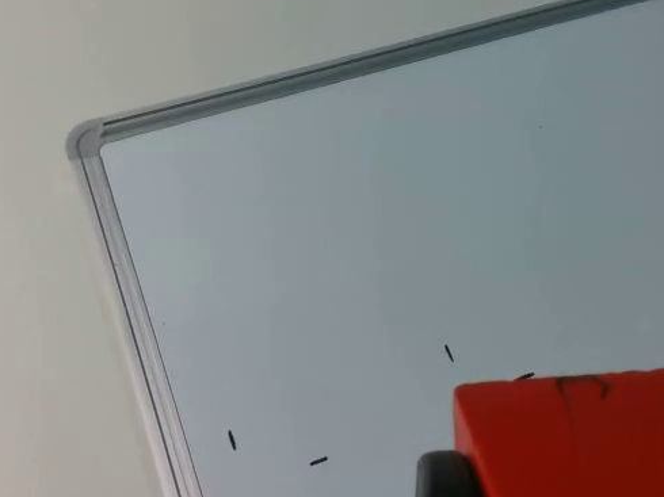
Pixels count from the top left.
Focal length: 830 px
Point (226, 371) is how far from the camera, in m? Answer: 0.436m
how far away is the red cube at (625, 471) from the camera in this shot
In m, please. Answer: 0.103m
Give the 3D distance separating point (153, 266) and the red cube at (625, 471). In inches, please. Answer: 15.1in
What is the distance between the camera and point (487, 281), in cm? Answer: 46.8cm
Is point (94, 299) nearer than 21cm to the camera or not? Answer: no
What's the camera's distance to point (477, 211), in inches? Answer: 19.2in
